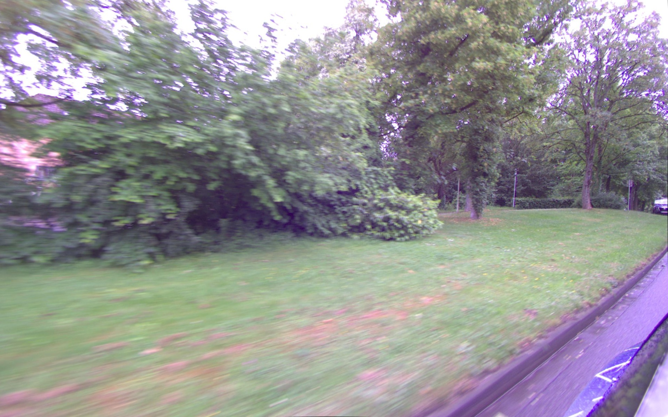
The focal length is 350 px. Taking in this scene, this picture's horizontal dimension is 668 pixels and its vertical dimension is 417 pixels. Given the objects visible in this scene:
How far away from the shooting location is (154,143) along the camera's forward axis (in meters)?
6.34

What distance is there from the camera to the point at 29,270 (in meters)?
5.51

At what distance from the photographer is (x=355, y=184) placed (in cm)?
1076

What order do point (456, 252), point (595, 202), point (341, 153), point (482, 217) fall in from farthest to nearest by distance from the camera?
point (595, 202), point (482, 217), point (341, 153), point (456, 252)

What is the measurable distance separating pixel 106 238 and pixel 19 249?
1210 millimetres

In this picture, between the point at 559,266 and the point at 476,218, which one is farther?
the point at 476,218

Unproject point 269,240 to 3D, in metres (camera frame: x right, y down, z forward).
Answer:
(-1.54, 0.88, 8.83)

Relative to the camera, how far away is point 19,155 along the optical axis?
699 cm

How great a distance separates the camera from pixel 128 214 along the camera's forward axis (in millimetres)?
6195

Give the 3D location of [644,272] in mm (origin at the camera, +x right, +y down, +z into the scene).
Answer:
(6659, 1384, 7305)

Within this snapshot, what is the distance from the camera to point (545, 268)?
6.92 metres

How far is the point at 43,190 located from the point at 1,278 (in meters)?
1.42

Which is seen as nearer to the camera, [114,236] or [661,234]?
[114,236]

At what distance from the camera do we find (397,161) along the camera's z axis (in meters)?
13.6

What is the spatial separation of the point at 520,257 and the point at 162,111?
7969 mm

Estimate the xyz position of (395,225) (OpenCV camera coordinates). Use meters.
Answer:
(2.02, 0.61, 10.55)

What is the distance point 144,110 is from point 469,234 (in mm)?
9999

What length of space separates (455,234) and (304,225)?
5.14 metres

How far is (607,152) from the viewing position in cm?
2861

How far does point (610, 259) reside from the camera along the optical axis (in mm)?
8066

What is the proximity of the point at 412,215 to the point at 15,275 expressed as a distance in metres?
8.82

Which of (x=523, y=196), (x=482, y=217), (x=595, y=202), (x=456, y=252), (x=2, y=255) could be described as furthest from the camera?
(x=523, y=196)

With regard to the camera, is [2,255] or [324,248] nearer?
[2,255]
